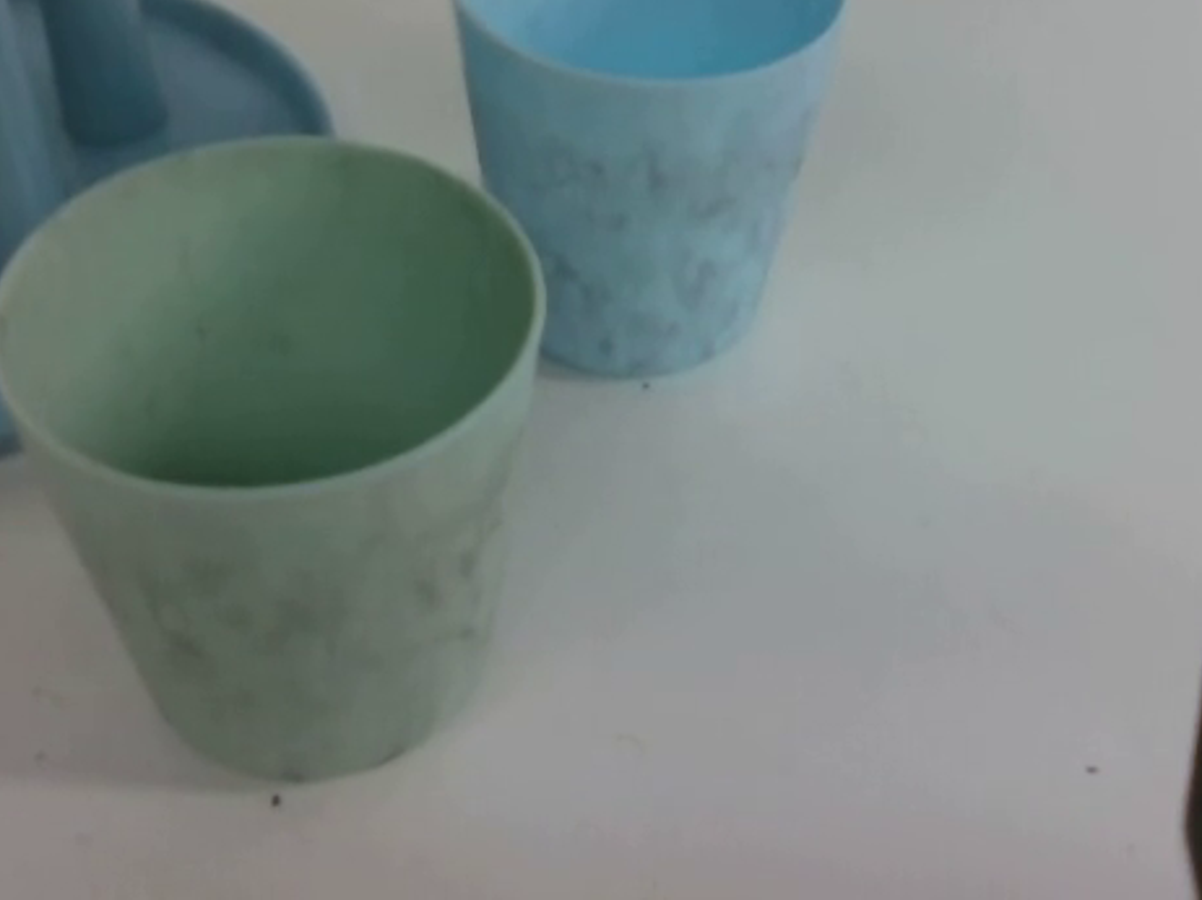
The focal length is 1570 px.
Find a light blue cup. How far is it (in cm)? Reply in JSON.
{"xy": [646, 22], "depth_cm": 35.4}
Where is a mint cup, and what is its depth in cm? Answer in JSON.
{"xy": [264, 347], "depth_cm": 27.5}
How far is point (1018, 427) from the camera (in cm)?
34.6
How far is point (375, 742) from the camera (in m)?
0.264
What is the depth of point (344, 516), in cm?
20.9
